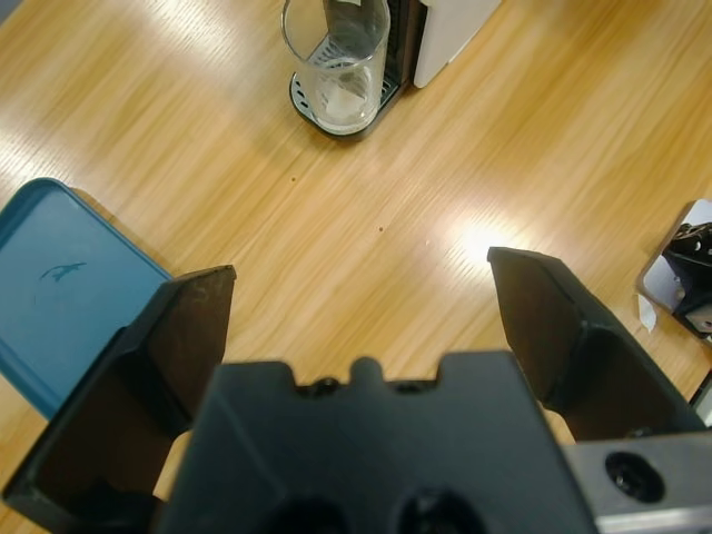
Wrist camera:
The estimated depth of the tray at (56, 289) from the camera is 31.1 cm.
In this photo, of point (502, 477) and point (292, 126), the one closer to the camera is point (502, 477).
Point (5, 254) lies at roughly 31.4 cm from the camera.
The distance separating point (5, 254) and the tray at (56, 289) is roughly 6.8 cm.
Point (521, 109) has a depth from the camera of 32.3 cm.
